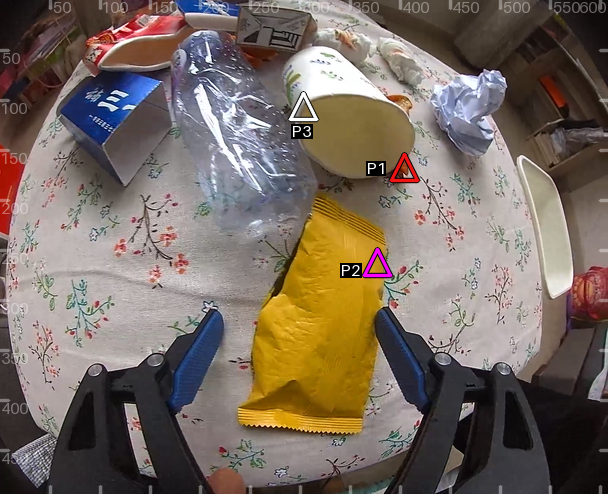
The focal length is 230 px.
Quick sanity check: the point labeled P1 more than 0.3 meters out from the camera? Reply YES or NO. NO
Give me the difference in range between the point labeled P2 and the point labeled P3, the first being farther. 0.042 meters
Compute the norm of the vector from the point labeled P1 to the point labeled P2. 0.074 meters
